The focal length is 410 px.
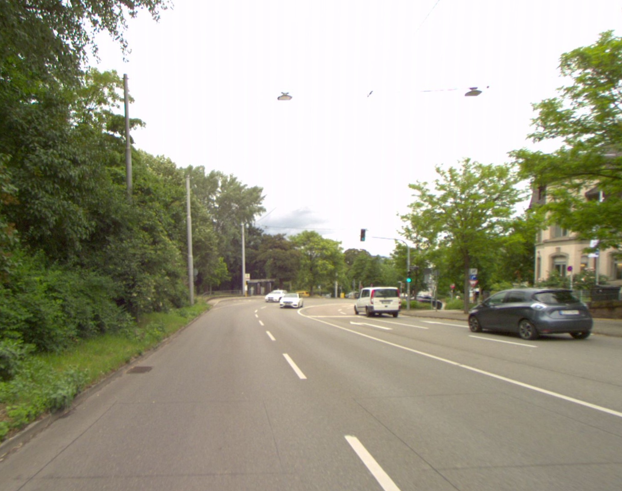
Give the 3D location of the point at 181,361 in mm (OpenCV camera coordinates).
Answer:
(-3275, 2888, 9608)

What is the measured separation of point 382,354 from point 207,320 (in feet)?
45.5

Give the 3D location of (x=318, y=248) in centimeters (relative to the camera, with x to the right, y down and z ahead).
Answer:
(58, 69, 7659)

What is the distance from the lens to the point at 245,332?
1674 cm

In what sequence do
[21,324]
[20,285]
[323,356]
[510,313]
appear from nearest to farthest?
[21,324] → [20,285] → [323,356] → [510,313]

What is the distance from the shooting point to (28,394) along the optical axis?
4.97m

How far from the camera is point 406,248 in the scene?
3852cm

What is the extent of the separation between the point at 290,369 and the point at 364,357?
238 cm

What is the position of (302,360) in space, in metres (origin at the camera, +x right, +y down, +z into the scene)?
(-0.28, 2.84, 10.01)

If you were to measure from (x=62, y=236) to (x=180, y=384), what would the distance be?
494cm

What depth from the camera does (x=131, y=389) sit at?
6685mm

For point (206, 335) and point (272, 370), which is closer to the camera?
point (272, 370)

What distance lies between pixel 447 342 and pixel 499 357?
307cm

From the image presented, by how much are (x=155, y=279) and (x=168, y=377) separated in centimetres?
682

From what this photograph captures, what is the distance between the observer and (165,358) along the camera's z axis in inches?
398

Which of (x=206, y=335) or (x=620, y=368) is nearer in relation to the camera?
(x=620, y=368)

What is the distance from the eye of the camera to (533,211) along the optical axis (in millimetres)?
25523

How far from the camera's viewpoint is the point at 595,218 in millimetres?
15232

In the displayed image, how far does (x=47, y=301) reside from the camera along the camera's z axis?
722 cm

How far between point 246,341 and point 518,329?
27.4 feet

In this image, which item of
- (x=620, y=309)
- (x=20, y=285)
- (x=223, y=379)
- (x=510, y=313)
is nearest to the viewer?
(x=20, y=285)

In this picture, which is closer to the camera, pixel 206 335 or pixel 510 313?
pixel 510 313

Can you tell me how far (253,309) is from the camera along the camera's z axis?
119 ft
